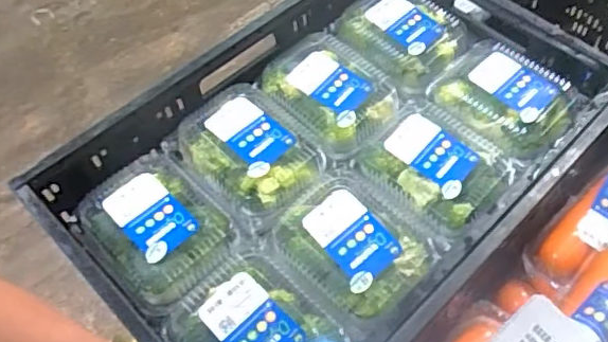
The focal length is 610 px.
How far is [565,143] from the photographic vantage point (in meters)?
0.660

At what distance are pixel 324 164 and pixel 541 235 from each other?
271mm

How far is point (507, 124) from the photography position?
2.359 ft

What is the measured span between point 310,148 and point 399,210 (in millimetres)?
127

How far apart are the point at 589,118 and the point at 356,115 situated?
26.9 centimetres

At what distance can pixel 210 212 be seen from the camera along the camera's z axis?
696 millimetres

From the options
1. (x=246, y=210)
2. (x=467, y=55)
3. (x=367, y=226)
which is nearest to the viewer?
(x=367, y=226)

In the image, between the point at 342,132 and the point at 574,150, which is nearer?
the point at 574,150

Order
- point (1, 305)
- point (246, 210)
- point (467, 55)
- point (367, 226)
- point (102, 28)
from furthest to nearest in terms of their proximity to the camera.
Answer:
point (102, 28)
point (467, 55)
point (246, 210)
point (367, 226)
point (1, 305)

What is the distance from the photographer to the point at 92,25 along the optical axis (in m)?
2.073

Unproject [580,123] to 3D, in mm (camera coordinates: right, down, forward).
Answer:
(312, -53, 663)

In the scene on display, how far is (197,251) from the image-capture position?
0.667m

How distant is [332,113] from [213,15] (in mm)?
1399

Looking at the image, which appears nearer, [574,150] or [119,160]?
[574,150]

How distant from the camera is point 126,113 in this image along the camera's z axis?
723mm

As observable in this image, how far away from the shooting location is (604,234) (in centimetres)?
67.5

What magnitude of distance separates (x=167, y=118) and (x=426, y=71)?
0.341 m

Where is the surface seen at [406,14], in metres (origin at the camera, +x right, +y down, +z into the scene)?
(0.139, -0.213, 0.812)

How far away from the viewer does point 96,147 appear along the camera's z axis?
2.354 ft

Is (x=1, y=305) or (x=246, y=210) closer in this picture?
(x=1, y=305)

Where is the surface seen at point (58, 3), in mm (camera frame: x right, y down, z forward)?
(-805, -554, 2081)

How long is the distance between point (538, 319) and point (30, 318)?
260 millimetres

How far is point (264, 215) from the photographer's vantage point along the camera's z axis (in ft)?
2.317
